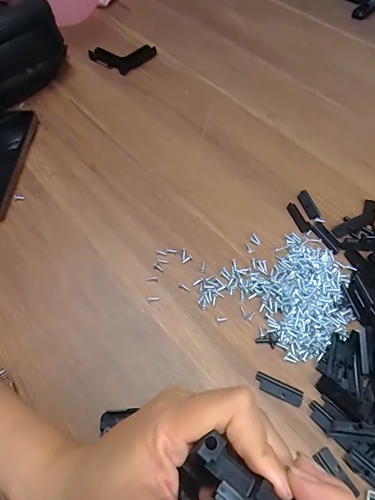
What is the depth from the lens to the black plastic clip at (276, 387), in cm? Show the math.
Opposite edges: (255, 377), (302, 400)
True size across the view ~ 3.9 cm
Size in pixels = sqrt((302 - 255)**2 + (400 - 377)**2) = 52 px
Focal length ~ 330 px
Distance = focal length * true size / size in pixels = 330 * 3.9 / 52 = 24.8 cm
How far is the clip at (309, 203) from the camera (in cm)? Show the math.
Opposite edges: (301, 190), (318, 218)
True size across the view ~ 3.4 cm
Size in pixels = sqrt((318 - 301)**2 + (218 - 190)**2) = 33 px
Distance = focal length * true size / size in pixels = 330 * 3.4 / 33 = 34.0 cm
